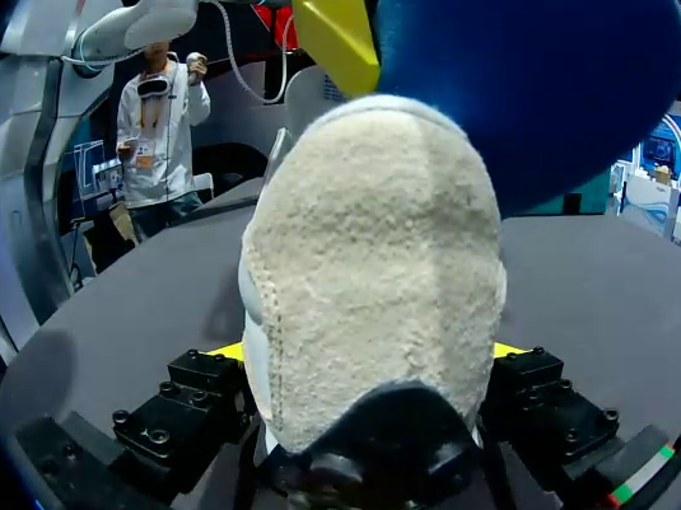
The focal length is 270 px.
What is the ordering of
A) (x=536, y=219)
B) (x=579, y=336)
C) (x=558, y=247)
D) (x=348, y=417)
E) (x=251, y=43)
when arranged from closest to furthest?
(x=348, y=417)
(x=579, y=336)
(x=558, y=247)
(x=536, y=219)
(x=251, y=43)

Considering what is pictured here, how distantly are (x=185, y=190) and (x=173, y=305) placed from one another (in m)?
1.184

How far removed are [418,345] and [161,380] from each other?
16.2 cm

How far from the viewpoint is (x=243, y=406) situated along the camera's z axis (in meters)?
0.077

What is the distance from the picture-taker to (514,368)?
64 mm

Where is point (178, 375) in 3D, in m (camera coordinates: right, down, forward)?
(-0.051, 0.038, 0.067)

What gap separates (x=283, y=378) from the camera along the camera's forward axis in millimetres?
51

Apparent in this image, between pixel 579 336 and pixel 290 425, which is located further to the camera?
pixel 579 336

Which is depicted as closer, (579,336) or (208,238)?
(579,336)

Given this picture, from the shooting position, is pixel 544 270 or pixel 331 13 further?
pixel 544 270

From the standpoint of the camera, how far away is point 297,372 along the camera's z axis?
50 millimetres

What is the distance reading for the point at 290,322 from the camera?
5.0 cm

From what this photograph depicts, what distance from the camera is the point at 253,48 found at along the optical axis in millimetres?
2159

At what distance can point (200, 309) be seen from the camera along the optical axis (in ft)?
0.655

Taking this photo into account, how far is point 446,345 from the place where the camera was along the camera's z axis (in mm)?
48

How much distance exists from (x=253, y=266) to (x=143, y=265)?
13.08 inches

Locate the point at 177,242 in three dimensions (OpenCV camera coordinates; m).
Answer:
(-0.247, -0.016, 0.354)

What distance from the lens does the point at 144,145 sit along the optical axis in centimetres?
93.2

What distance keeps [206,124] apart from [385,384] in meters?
2.960

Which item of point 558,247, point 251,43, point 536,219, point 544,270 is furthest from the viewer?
point 251,43

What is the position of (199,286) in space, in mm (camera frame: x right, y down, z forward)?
(-137, 32, 235)

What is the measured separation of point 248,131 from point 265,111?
0.255 meters

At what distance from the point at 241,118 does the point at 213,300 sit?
2.637 metres
